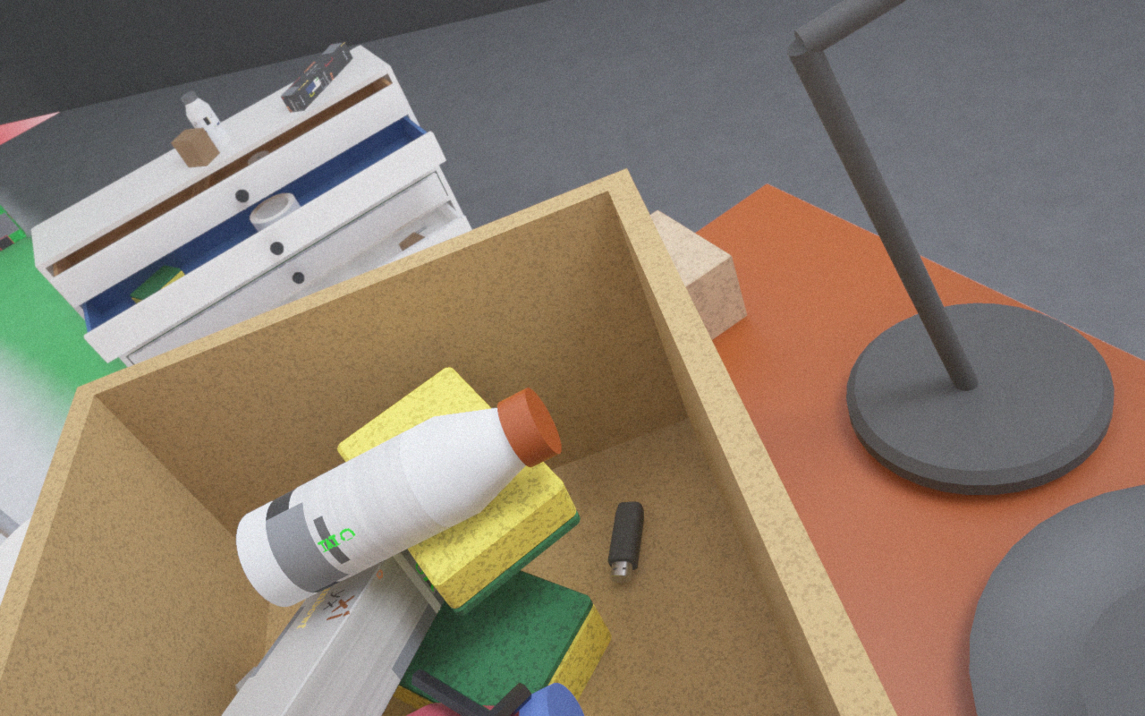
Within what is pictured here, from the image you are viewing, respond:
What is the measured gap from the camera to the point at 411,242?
2.123 m

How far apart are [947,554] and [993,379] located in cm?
10.1

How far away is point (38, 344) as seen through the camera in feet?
8.218

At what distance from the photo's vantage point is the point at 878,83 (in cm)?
208.1

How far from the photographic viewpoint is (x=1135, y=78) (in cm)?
179.9

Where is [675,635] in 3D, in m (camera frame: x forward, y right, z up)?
(0.443, 0.051, -0.136)

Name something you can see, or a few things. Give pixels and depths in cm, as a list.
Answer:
- plug [625,541]: 47.8 cm

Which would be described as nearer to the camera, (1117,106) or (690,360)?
(690,360)

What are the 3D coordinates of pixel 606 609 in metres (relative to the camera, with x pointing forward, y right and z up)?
(0.467, 0.017, -0.129)

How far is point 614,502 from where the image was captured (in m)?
0.514

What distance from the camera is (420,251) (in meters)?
0.448

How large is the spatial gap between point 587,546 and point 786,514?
23.9 cm

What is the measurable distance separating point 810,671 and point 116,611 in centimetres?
30.6

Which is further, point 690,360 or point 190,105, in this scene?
point 190,105

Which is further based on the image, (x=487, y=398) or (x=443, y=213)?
(x=443, y=213)

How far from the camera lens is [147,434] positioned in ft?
1.554

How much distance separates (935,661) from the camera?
398 millimetres

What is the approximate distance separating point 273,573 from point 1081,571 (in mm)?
345
